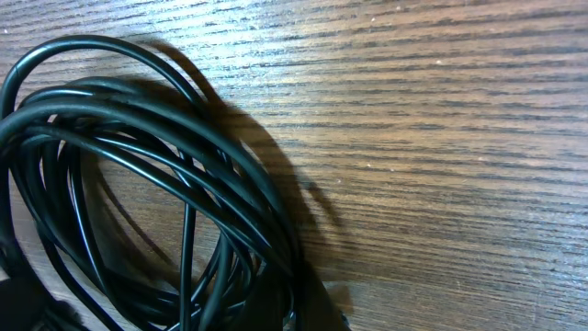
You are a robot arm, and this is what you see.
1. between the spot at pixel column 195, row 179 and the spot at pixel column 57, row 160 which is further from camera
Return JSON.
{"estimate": "spot at pixel column 57, row 160"}
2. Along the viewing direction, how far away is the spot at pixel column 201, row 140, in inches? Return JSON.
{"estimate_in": 3.3}
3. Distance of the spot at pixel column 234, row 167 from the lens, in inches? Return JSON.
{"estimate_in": 3.5}
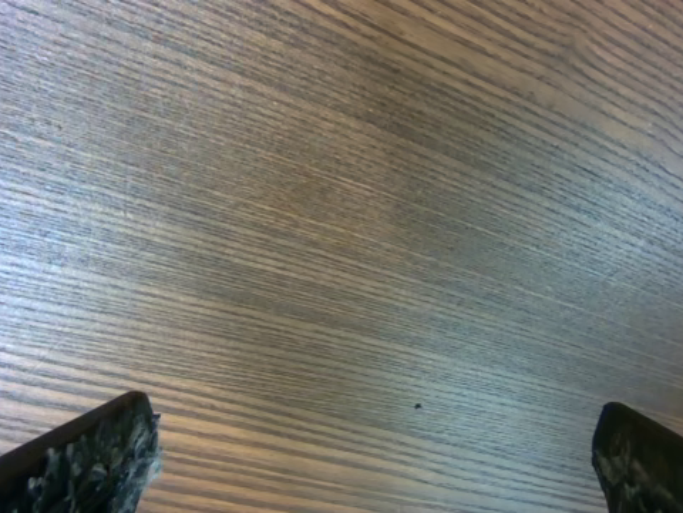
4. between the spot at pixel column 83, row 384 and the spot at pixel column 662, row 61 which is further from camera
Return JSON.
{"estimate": "spot at pixel column 83, row 384"}
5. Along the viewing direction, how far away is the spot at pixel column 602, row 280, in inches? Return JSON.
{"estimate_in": 6.3}
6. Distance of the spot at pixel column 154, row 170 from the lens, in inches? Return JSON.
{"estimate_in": 5.0}
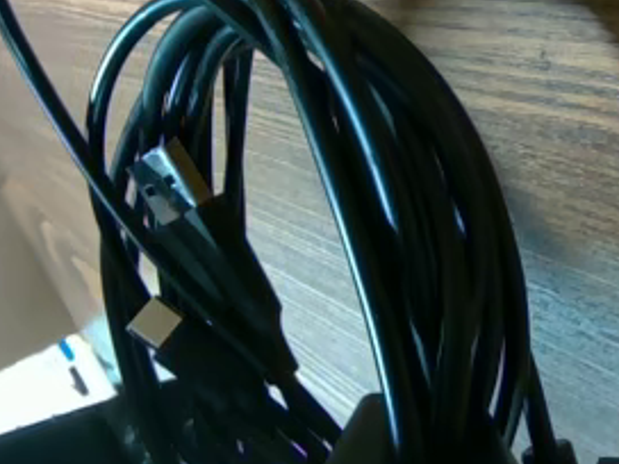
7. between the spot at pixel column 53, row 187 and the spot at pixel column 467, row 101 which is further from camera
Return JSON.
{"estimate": "spot at pixel column 53, row 187"}
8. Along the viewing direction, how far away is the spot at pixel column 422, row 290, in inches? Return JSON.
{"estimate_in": 3.4}
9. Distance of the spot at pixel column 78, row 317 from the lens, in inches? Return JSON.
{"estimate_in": 31.9}
